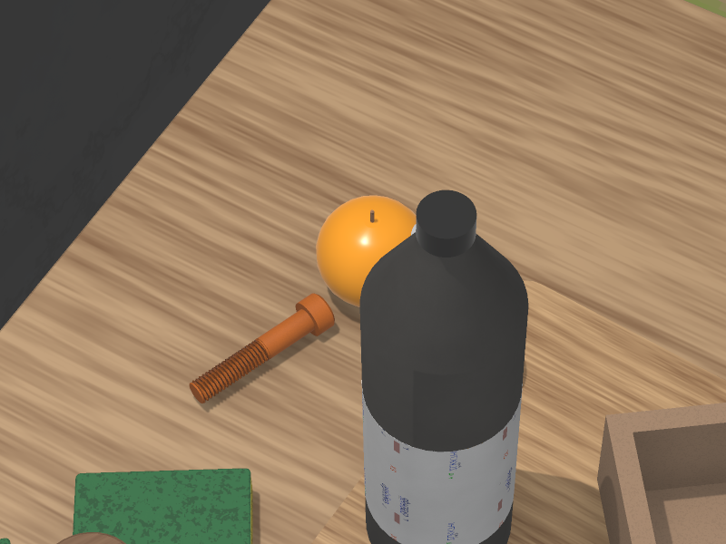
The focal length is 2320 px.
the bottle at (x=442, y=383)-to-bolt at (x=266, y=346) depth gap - 0.3 m
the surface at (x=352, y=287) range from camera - 1.5 m
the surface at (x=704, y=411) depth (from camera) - 1.4 m
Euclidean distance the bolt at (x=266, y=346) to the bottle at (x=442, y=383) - 0.3 m
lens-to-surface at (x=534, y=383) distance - 1.5 m
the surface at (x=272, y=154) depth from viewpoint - 1.6 m
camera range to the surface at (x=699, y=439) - 1.4 m
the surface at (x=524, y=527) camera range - 1.4 m
